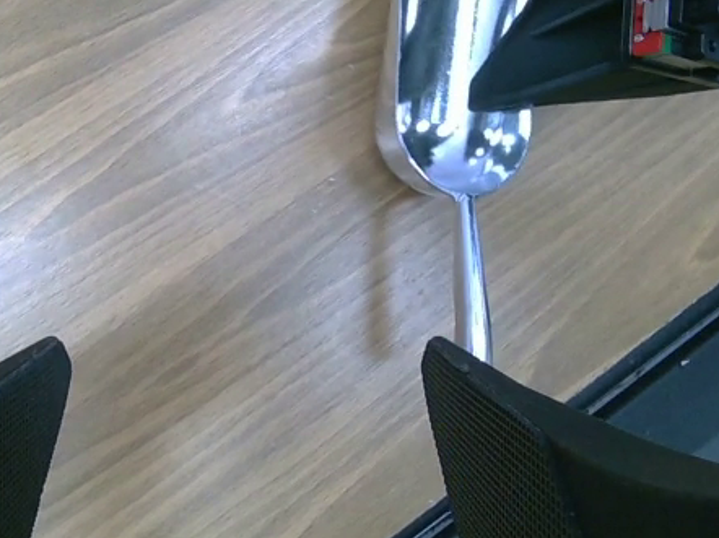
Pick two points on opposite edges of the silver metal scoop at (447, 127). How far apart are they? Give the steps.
Actual size ~ 5.8 cm
Edge pixels: (377, 119), (528, 138)
Size in pixels = sqrt((528 - 377)**2 + (138 - 119)**2) = 152 px
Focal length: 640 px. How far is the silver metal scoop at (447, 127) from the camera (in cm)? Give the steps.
Depth = focal length * actual size / size in pixels = 640 * 5.8 / 152 = 24.4 cm
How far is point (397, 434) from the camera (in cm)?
26.3
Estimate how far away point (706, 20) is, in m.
0.17
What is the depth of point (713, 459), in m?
0.29
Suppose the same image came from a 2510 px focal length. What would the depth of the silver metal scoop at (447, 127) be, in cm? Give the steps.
Depth = focal length * actual size / size in pixels = 2510 * 5.8 / 152 = 95.8 cm
